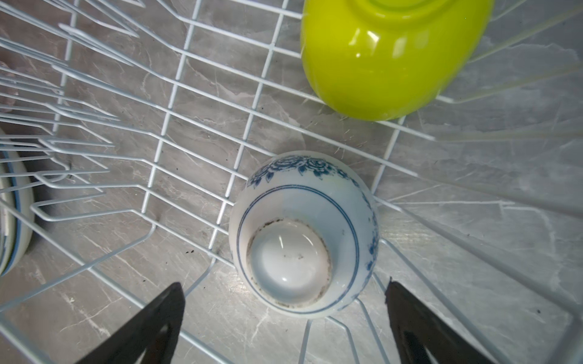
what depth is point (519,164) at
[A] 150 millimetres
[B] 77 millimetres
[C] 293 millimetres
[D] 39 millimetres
[A]
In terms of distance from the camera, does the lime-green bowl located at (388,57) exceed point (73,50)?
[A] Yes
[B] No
[B]
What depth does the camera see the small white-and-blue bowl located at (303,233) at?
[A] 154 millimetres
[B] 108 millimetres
[B]
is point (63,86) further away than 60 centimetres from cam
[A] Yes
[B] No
[B]
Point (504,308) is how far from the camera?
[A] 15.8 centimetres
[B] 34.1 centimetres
[A]
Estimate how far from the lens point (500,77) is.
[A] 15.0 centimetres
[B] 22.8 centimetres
[A]
